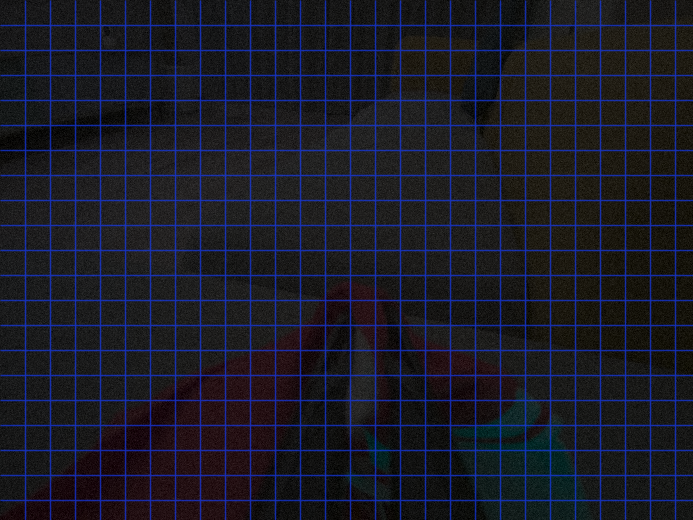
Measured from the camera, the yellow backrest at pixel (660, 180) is 0.3 meters away.
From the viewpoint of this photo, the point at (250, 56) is 3.6 meters away.
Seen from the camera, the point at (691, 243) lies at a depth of 0.3 meters.
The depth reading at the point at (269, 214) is 0.6 meters.
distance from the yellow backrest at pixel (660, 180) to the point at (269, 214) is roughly 0.5 meters
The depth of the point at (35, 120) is 2.0 meters.
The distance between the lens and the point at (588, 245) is 0.4 meters.
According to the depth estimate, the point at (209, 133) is 2.7 meters from the camera.
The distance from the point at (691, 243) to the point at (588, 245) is 0.1 meters.
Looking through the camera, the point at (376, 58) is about 3.4 meters away.
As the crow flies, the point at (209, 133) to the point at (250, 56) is 1.5 meters.
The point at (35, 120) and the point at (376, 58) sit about 2.6 meters from each other.
